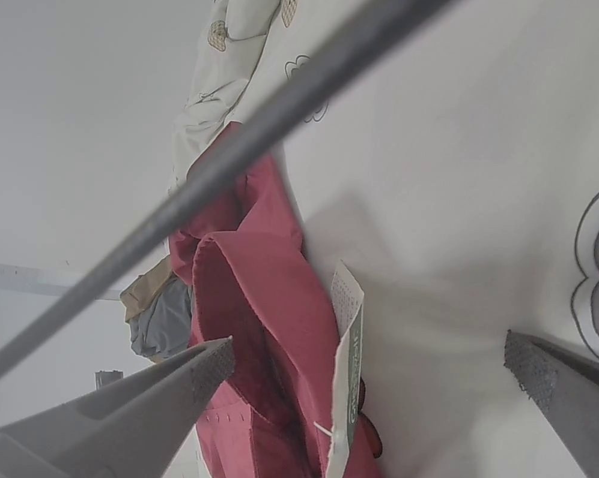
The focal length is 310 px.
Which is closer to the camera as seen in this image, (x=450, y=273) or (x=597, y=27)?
(x=597, y=27)

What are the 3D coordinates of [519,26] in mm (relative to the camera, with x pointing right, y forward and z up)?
(59, 59, 59)

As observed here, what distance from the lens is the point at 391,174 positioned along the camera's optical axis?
0.11 metres

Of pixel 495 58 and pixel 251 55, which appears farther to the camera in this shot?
pixel 251 55

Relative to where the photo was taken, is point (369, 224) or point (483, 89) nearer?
point (483, 89)

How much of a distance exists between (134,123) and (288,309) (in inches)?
53.31

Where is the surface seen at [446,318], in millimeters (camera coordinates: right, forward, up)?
(45, 89, -26)

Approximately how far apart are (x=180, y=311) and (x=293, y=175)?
0.81m

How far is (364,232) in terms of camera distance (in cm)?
13.1

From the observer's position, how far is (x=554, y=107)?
0.05 meters

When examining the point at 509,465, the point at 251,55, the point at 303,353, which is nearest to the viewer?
the point at 509,465

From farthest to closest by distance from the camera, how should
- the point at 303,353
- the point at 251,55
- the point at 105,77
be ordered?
the point at 105,77 > the point at 251,55 > the point at 303,353

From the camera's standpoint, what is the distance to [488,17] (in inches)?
2.68

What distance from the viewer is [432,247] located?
95 mm

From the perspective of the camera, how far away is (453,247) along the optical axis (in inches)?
3.40

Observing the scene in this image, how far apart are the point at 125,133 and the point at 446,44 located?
4.726ft

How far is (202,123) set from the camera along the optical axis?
0.57 m

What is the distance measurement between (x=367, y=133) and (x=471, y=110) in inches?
2.16

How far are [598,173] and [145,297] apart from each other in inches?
40.62

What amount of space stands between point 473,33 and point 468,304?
85 millimetres

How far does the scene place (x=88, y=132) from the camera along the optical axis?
1.20 metres

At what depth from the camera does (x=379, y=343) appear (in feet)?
0.40

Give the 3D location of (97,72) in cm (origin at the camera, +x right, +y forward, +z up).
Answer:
(-76.5, 96.2, 55.9)
